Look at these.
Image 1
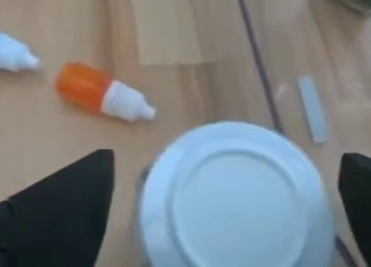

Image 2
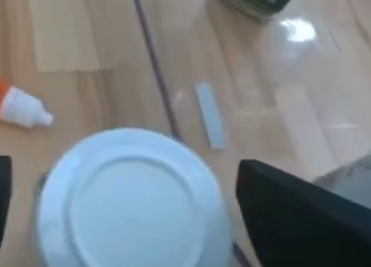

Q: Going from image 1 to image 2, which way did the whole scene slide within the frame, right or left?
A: left
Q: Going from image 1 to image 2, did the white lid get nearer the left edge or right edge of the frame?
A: left edge
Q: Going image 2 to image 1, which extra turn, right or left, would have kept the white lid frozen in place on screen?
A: right
